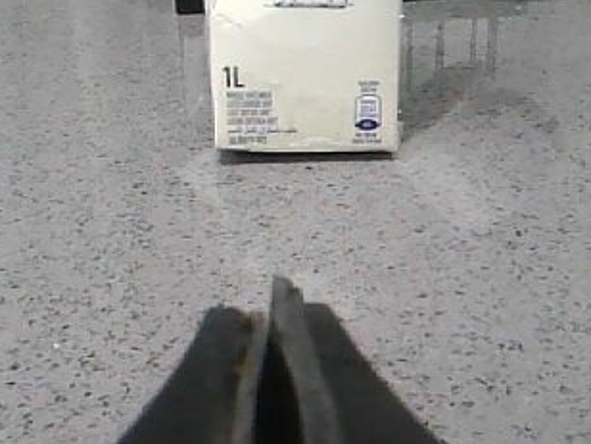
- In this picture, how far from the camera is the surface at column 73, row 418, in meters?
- 0.240 meters
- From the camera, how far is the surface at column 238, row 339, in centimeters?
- 10.6 centimeters
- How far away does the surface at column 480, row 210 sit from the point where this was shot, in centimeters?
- 33.4 centimeters
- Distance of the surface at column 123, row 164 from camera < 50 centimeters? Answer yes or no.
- yes
